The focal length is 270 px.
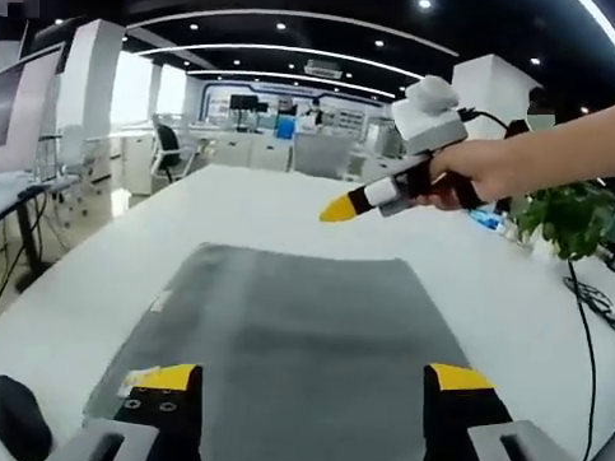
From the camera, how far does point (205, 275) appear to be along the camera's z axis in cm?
34.9

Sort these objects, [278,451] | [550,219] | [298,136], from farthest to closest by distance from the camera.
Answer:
[298,136]
[550,219]
[278,451]

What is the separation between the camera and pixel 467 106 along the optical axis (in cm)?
301.6

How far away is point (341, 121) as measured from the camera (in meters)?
5.39

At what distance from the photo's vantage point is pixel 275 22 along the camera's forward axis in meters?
3.61

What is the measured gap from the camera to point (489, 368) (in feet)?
0.78

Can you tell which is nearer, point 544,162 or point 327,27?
point 544,162

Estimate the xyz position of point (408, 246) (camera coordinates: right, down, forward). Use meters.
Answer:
(0.220, 0.033, 0.563)

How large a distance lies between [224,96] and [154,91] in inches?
66.05

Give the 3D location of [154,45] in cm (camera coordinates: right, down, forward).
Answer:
(-326.9, -393.8, 399.6)

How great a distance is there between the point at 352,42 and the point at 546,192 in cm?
481.7

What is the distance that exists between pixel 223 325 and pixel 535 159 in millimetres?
346

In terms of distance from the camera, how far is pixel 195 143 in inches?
109.46

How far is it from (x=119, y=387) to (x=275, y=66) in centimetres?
648.7

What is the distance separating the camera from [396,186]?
0.26 meters

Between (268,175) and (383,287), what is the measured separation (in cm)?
75.5

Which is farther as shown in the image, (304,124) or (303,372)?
(304,124)

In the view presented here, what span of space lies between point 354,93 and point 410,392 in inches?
240.42

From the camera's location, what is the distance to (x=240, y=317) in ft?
0.93

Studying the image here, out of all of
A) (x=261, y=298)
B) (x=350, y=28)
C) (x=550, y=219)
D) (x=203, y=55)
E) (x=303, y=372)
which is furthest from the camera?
(x=203, y=55)

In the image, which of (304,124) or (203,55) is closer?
(304,124)

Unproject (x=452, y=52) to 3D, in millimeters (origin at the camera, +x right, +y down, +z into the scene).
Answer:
(2263, -2930, 3188)

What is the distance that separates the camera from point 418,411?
188 mm
